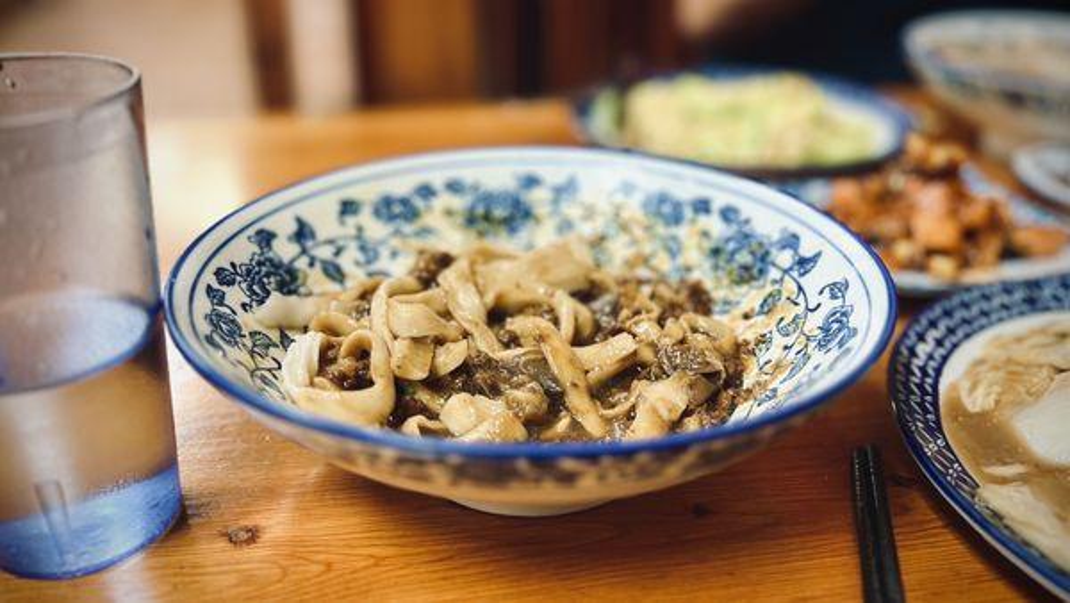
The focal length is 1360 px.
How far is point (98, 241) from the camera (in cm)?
35.5
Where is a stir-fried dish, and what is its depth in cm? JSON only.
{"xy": [518, 350], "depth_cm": 42.1}
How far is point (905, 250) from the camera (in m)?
0.540
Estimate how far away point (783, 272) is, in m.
0.448
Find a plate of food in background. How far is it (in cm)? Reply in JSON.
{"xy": [748, 120], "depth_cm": 74.4}
